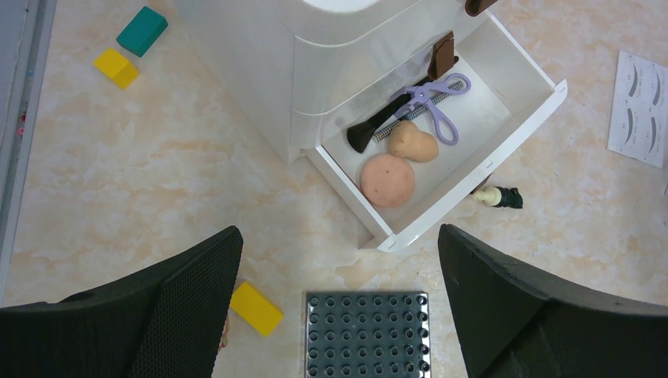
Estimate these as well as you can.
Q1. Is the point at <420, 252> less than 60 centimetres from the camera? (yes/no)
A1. Yes

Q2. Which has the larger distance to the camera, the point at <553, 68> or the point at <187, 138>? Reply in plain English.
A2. The more distant is the point at <553, 68>.

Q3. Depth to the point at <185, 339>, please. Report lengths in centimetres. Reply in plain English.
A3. It's roughly 9.4 centimetres from the lens.

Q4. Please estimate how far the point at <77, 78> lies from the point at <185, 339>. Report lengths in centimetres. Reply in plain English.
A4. That's roughly 37.6 centimetres.

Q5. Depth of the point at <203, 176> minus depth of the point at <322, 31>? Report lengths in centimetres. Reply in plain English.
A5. Around 21.2 centimetres, I think.

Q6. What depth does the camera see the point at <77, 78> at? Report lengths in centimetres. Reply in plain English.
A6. Estimated at 34.9 centimetres.

